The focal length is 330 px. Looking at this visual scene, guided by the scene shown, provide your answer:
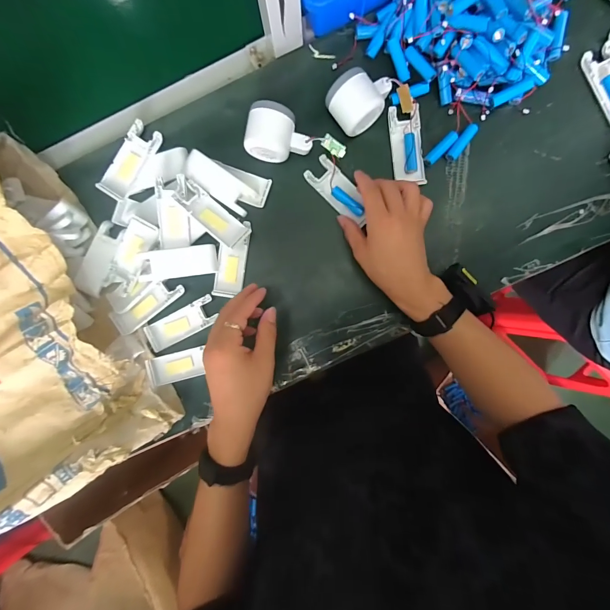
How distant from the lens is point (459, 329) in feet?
1.248

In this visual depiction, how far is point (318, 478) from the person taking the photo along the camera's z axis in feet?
1.235

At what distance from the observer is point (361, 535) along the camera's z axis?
0.919ft

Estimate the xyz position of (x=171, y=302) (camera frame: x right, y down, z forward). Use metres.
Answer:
(-0.186, -0.004, 0.460)

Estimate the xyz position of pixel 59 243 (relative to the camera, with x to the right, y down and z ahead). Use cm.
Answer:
(-32.7, -8.2, 44.0)

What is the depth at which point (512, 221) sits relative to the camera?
0.444 meters

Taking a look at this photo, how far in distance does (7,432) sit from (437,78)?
2.446ft

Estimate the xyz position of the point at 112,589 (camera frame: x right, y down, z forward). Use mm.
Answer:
(-769, 1134, 1314)

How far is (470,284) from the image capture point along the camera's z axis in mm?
404

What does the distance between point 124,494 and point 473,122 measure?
3.812 feet

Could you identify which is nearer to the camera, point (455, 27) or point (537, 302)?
point (455, 27)

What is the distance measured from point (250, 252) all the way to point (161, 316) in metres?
0.154

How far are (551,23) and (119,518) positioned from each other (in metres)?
1.634

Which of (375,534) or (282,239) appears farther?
(282,239)

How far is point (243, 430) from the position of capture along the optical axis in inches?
13.60

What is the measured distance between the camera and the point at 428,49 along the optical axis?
42.4 centimetres

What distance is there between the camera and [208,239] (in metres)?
0.455

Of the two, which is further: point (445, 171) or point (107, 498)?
point (107, 498)

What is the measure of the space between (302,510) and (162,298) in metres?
0.321

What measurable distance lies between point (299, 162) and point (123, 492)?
0.994 meters

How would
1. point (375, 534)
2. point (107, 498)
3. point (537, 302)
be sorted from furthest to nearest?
point (107, 498), point (537, 302), point (375, 534)

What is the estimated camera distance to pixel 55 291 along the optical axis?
43.7cm

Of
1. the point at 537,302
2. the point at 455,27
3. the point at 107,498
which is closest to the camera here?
the point at 455,27
